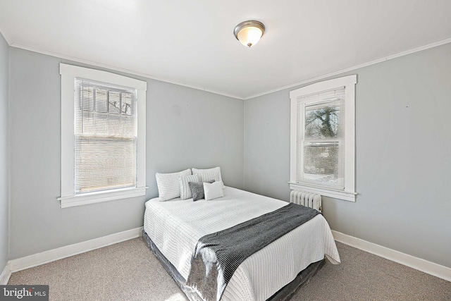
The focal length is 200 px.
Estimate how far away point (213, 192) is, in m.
2.979
